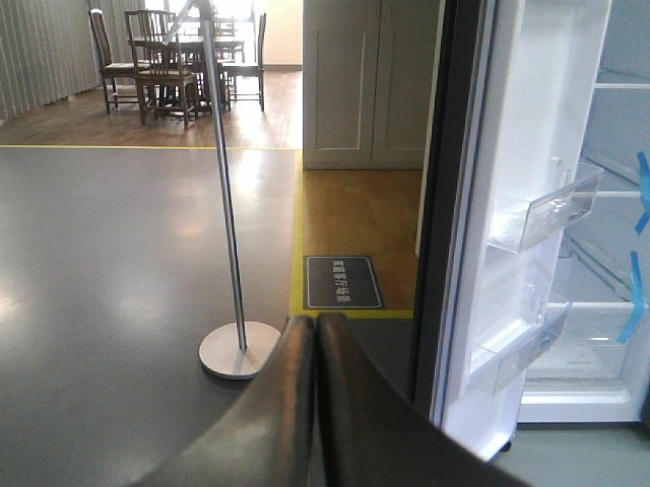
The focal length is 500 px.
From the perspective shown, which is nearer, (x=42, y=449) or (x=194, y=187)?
(x=42, y=449)

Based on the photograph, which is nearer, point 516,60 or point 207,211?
point 516,60

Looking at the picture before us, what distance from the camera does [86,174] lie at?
10.724 feet

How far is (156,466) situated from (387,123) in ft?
8.838

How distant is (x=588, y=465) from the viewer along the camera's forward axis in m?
1.238

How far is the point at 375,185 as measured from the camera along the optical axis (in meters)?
3.084

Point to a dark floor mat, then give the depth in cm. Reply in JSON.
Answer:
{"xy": [344, 281], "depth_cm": 202.8}

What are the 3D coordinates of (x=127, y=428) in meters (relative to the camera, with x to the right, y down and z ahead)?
(-0.486, 0.536, 1.336)

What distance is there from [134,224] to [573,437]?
2.062m

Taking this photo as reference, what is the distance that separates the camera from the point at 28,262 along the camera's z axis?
2.185m

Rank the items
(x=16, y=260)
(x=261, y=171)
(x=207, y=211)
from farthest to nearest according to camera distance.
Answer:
(x=261, y=171)
(x=207, y=211)
(x=16, y=260)

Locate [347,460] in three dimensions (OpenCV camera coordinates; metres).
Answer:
(0.004, 0.029, 0.063)

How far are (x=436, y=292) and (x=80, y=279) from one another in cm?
166.5

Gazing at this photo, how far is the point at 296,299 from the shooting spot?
1.908m

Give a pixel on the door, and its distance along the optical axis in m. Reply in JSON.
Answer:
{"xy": [528, 152], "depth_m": 0.864}

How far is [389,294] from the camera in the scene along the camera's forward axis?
194.5 centimetres

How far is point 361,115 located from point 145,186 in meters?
1.469

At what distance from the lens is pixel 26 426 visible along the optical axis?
4.363 feet

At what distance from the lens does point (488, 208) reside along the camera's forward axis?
76.5cm
